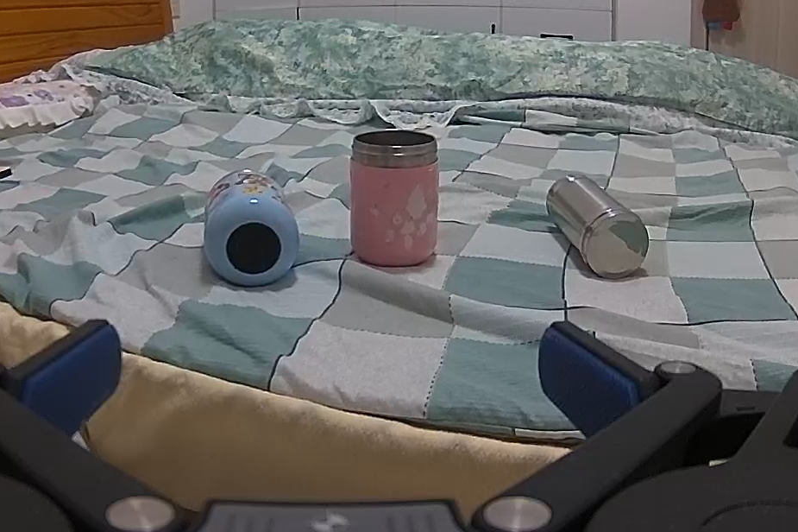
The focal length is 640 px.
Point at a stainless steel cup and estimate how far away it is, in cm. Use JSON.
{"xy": [596, 225], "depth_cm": 52.5}
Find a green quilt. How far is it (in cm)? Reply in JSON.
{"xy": [461, 66], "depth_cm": 128.2}
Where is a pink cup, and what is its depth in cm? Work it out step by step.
Pixel: (393, 199)
Edges: (349, 198), (439, 198)
Apparent size = 439 − 349 = 90 px
Physical size ≈ 7.9 cm
Depth = focal length × physical size ÷ apparent size = 640 × 7.9 ÷ 90 = 56.2 cm
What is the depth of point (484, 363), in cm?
38.1
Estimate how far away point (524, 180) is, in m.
0.826
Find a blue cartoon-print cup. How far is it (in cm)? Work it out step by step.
Pixel: (251, 231)
Edges: (205, 228), (297, 228)
Apparent size = 297 − 205 = 92 px
Physical size ≈ 7.5 cm
Depth = focal length × physical size ÷ apparent size = 640 × 7.5 ÷ 92 = 52.2 cm
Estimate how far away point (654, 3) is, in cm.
202.4
